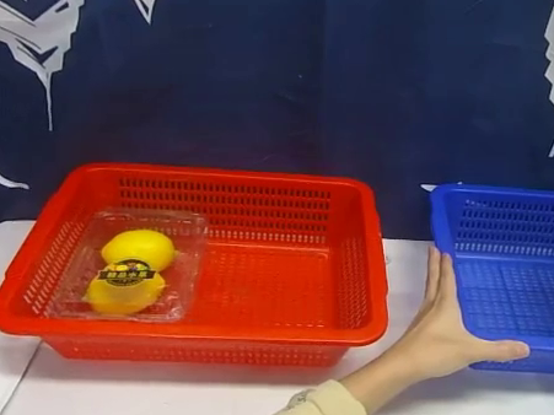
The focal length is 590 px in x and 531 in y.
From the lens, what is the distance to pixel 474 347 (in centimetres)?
49.3

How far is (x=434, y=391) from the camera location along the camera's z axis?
1.928 ft

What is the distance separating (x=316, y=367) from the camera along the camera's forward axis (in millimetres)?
589

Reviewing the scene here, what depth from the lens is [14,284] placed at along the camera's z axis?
1.838 ft

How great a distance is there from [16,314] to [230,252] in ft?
0.88

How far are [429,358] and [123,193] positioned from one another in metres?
0.42

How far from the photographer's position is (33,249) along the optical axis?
1.952 ft

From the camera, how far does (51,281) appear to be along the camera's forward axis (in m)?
0.61

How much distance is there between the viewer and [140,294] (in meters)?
0.61

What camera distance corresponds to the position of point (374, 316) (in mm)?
535

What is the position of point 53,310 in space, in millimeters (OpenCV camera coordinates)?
(-213, 111, 597)

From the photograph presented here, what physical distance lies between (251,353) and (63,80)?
363mm

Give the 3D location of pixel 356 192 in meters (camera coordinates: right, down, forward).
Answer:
(0.095, -0.020, 0.685)

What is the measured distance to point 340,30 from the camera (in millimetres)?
568

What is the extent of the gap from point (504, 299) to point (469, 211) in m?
0.13

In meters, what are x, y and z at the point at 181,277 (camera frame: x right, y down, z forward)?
(-0.099, 0.083, 0.632)
